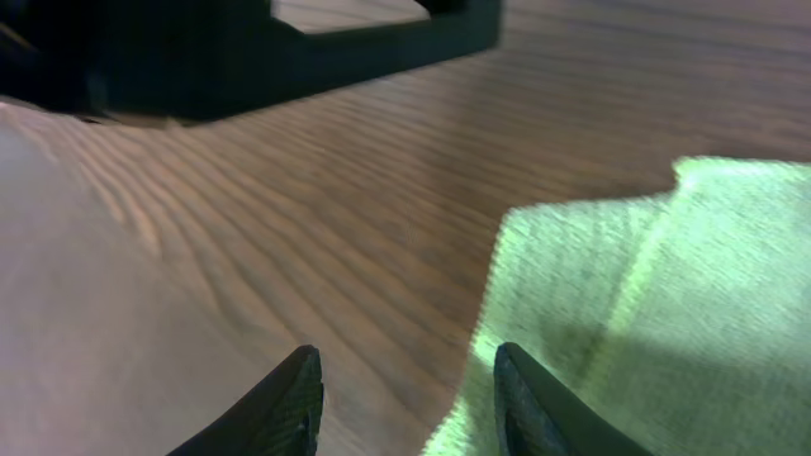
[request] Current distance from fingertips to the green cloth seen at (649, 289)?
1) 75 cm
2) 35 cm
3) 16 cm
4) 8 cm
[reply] 4
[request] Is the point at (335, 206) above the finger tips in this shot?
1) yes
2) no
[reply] 1
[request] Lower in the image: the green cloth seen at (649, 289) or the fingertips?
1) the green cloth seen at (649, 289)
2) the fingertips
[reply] 2
